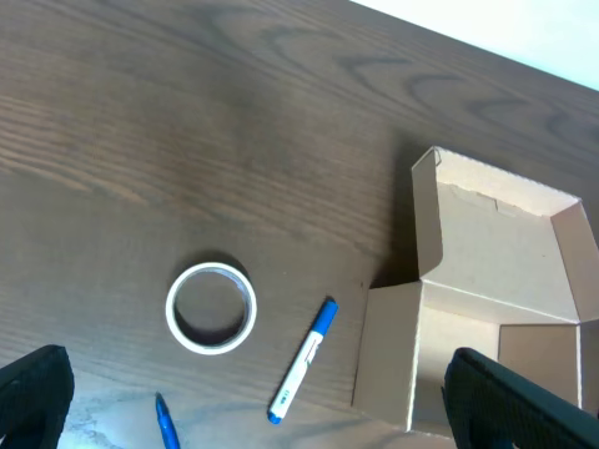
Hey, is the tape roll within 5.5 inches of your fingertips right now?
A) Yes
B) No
B) No
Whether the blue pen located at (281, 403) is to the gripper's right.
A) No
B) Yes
B) Yes
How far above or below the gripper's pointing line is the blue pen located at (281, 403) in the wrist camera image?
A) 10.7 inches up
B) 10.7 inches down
B) 10.7 inches down
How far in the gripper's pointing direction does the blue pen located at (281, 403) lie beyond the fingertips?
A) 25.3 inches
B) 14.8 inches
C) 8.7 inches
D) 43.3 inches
C) 8.7 inches
